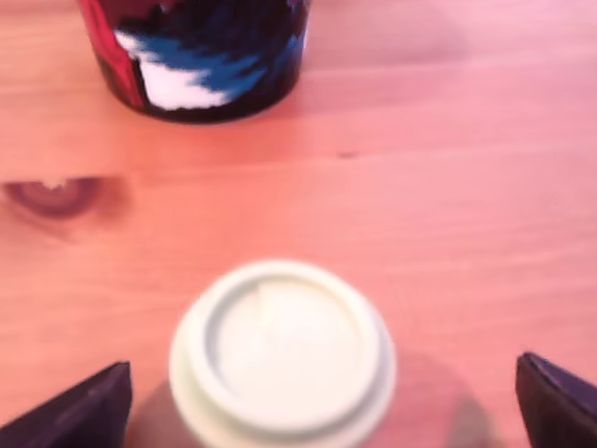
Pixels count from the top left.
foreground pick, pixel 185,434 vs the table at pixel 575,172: pixel 185,434
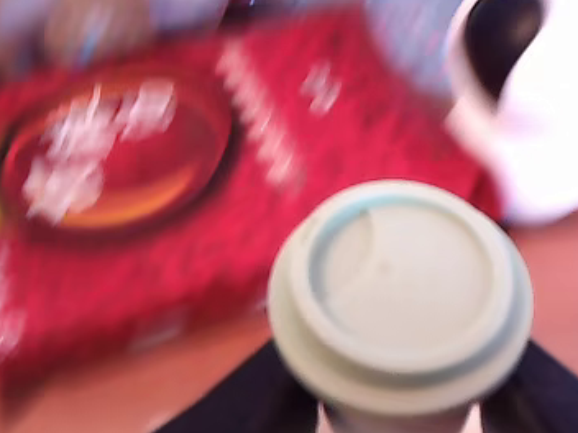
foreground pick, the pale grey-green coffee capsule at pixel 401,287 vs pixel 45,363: pale grey-green coffee capsule at pixel 401,287
